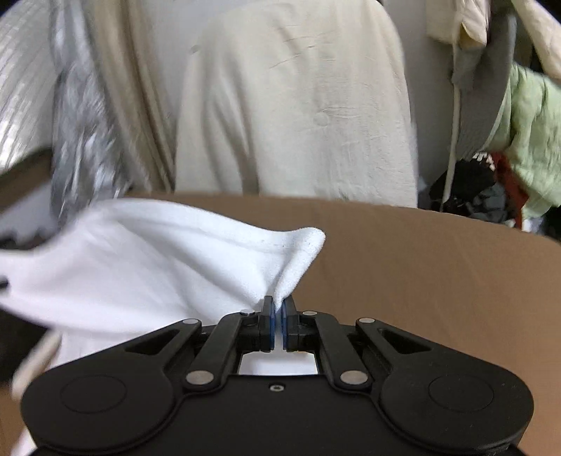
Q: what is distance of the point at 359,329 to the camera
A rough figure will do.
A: 90 mm
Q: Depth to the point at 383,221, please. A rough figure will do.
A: 488 mm
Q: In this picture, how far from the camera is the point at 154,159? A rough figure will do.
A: 1149 mm
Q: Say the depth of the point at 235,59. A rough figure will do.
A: 596 mm
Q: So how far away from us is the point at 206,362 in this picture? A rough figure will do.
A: 66 mm
